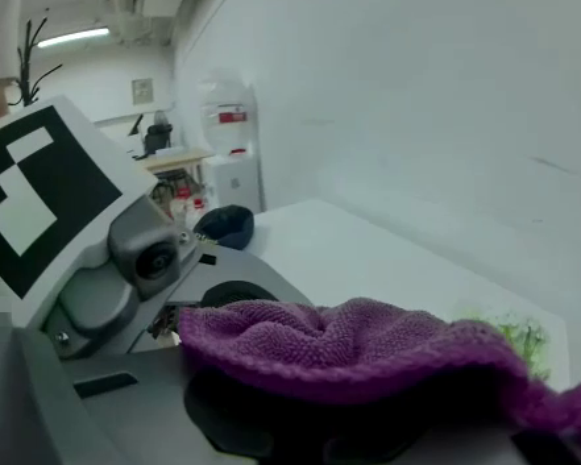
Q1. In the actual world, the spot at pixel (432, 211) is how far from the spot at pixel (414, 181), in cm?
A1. 10.1 centimetres

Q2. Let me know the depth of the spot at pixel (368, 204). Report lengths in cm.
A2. 63.6 centimetres

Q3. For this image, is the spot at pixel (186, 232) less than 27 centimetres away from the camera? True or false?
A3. true

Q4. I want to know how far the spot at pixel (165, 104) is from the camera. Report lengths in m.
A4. 3.384 metres

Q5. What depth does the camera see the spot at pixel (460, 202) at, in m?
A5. 0.384 metres

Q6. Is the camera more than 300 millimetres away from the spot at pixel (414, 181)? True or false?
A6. true

